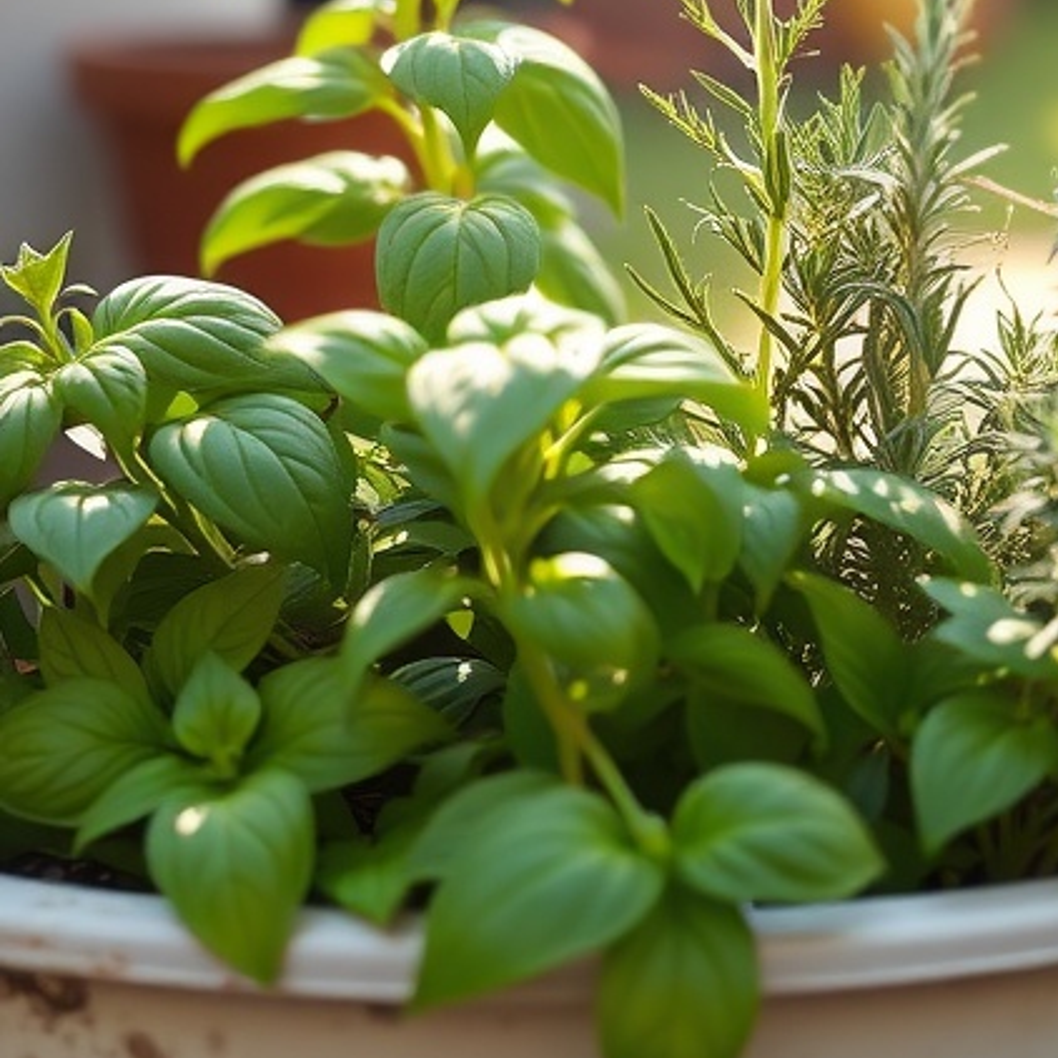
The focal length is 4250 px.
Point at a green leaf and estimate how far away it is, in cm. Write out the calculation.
Position in the image: (532, 893)
Edge pixels: (417, 981), (625, 831)
Size in pixels = sqrt((625 - 417)^2 + (981 - 831)^2) = 256 px
Actual size: about 7.0 cm
Depth = focal length * actual size / size in pixels = 4250 * 7.0 / 256 = 116.2 cm
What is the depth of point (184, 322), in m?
1.237
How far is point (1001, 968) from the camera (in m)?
1.172
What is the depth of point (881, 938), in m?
1.169
